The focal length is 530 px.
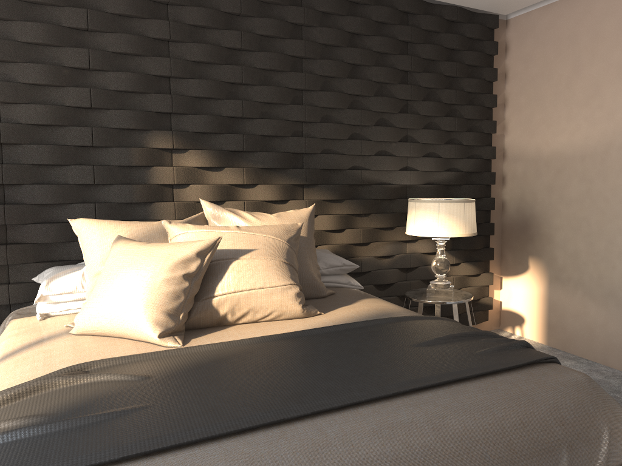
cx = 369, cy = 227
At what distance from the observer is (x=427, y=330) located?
6.85ft

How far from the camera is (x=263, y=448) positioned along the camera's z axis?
1261 mm

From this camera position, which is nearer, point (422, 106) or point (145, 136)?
point (145, 136)

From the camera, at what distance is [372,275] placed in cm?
371

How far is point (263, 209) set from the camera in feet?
10.8

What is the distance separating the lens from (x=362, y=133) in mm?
3617

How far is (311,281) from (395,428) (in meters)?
1.35

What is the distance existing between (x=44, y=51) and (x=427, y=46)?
2.35m

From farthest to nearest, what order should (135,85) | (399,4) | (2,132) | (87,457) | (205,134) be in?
1. (399,4)
2. (205,134)
3. (135,85)
4. (2,132)
5. (87,457)

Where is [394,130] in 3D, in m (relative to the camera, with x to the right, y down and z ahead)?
(0.17, -0.68, 3.70)

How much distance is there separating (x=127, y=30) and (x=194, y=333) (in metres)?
1.78

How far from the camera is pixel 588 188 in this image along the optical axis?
3.62 metres

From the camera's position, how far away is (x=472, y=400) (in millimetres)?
1552

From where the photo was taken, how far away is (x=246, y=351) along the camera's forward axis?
71.0 inches

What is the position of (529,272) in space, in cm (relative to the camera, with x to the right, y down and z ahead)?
(123, 34, 412)

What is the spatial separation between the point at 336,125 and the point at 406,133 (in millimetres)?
572

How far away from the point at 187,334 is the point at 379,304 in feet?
3.11

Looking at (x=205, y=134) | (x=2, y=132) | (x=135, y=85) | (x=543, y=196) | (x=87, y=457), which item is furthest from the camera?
(x=543, y=196)

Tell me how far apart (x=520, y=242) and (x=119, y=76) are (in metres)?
3.00

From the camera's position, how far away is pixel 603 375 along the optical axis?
3363 millimetres

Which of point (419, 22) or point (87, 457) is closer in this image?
point (87, 457)

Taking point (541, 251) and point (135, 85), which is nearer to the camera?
point (135, 85)

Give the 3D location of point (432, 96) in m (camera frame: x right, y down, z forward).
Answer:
(0.45, -0.95, 3.88)
